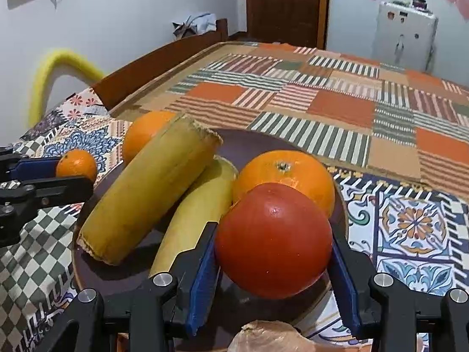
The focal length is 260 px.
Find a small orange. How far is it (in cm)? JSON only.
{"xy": [78, 161], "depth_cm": 14.5}
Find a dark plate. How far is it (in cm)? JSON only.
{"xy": [236, 307], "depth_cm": 12.5}
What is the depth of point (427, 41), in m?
1.24
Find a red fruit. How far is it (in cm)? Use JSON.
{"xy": [274, 240], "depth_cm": 8.7}
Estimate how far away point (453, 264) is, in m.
0.15
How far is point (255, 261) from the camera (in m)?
0.09
